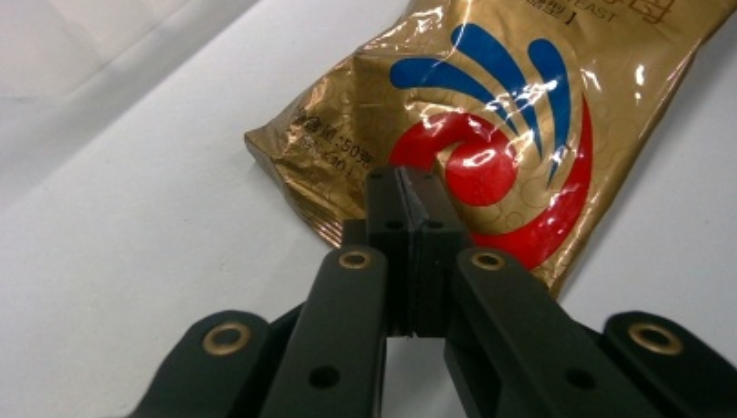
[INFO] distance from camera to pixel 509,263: 7.0 centimetres.
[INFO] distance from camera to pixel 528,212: 9.4 centimetres.
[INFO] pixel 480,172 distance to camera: 9.6 centimetres.
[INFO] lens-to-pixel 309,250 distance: 11.3 centimetres.
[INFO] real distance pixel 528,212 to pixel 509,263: 2.9 centimetres.
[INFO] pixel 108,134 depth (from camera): 13.8 centimetres.
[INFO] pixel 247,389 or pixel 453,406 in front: Pixel 247,389.
